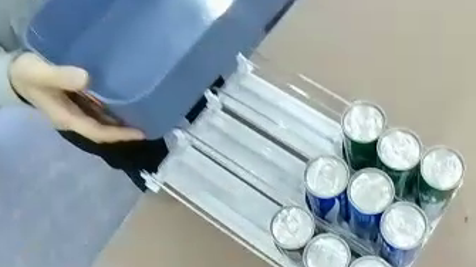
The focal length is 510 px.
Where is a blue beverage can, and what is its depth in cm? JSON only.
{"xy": [370, 192], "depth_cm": 55.5}
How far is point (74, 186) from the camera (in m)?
1.734
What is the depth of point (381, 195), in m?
0.553
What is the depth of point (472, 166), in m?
0.702
